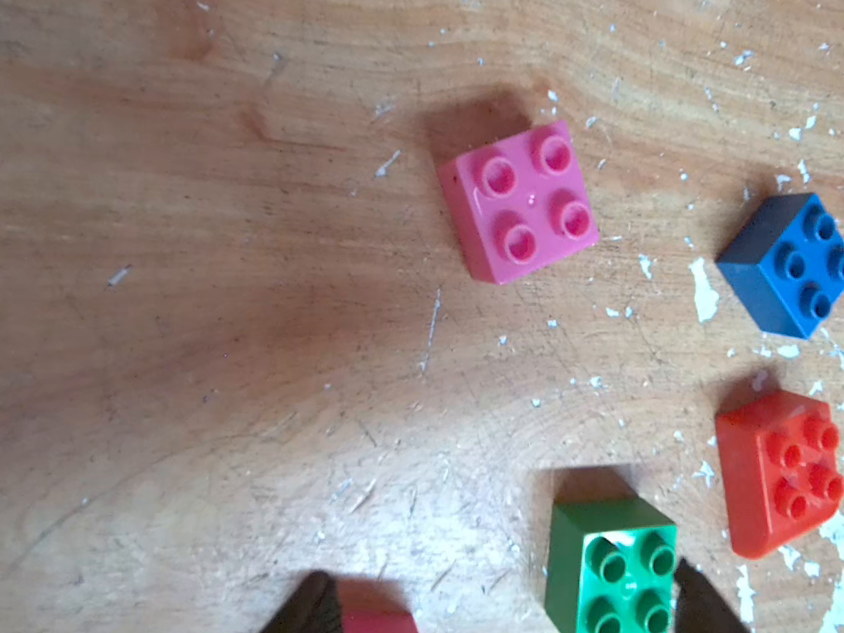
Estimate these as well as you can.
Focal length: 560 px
If the green brick near (613, 540) were picked up and set down at the blue brick near (789, 264), it would have traveled across the image to the right.
In camera directions, the pink brick near (513, 188) must be moved to the blue brick near (789, 264) by 8.5 cm to the right, 1.6 cm down and 3.5 cm forward.
the on-screen vertical direction for getting the blue brick near (789, 264) to the green brick near (613, 540) is down
